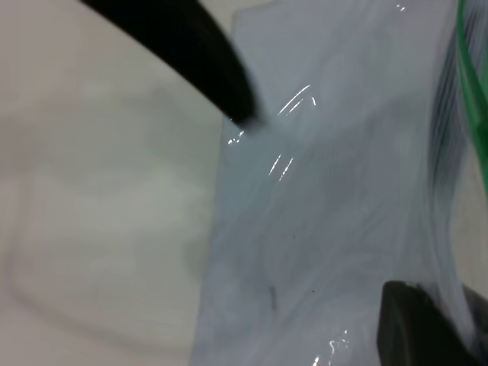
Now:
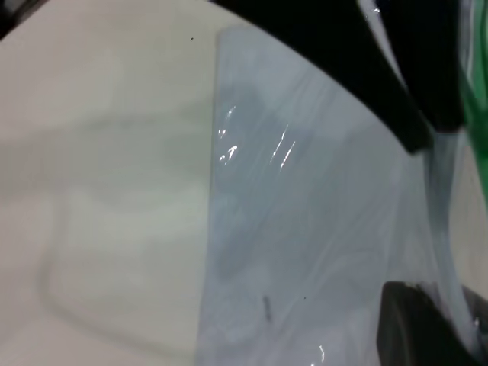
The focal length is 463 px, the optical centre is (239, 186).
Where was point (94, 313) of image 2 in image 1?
[75, 300]
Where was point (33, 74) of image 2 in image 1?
[13, 57]
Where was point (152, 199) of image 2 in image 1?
[134, 185]
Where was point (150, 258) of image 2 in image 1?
[132, 244]
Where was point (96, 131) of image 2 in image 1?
[77, 116]
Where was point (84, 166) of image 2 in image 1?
[64, 151]
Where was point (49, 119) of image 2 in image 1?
[28, 103]
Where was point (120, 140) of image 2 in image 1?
[102, 125]
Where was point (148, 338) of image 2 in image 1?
[129, 325]
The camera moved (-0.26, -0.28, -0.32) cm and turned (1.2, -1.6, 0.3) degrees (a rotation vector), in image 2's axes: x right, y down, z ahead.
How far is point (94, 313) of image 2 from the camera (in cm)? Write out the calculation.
Match in image 1: (75, 300)
Lens distortion: small
Without the rotation = (75, 300) rotated by (-1.2, 1.6, -0.3) degrees = (89, 310)
Disparity in x = 89 - 94 = -5 px, too small to triangulate
Depth ≈ 30.1 cm
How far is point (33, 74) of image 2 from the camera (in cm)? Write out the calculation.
Match in image 1: (13, 57)
Lens distortion: small
Without the rotation = (13, 57) rotated by (-1.2, 1.6, -0.3) degrees = (29, 70)
Disparity in x = 29 - 33 = -4 px, too small to triangulate
Depth ≈ 40.2 cm
